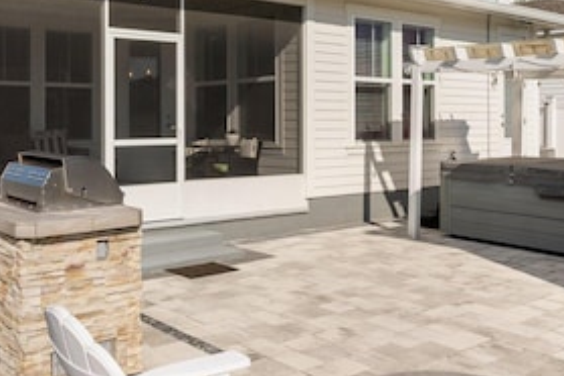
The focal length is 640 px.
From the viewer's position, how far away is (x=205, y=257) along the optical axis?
21.9ft

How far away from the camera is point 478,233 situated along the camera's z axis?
8.00 metres

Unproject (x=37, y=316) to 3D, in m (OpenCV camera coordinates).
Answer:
(-1.26, 0.66, 3.25)

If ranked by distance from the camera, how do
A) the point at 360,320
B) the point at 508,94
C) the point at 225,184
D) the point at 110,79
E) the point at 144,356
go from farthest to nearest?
the point at 508,94, the point at 225,184, the point at 110,79, the point at 360,320, the point at 144,356

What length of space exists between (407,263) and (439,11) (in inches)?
182

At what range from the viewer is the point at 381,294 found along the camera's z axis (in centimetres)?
558

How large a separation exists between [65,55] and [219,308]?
2948 mm

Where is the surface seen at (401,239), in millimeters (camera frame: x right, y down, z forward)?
(1428, 608, 8091)

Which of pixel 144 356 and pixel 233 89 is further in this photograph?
pixel 233 89

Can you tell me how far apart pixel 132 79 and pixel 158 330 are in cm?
295

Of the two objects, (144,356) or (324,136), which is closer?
(144,356)

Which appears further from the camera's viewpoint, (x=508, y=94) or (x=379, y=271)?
(x=508, y=94)

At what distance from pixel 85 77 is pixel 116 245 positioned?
10.4 feet

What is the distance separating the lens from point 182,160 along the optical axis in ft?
22.8

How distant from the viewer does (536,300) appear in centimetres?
557

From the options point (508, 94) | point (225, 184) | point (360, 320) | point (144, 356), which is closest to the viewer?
point (144, 356)

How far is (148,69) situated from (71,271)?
3.64 m

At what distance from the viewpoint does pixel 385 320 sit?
4.86 meters

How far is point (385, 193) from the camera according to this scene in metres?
9.40

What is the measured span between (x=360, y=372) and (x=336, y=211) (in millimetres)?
4914

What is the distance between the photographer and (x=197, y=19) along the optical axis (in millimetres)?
7025

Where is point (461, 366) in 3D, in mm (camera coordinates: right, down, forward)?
(1044, 1043, 4017)

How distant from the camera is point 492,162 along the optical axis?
8219 millimetres
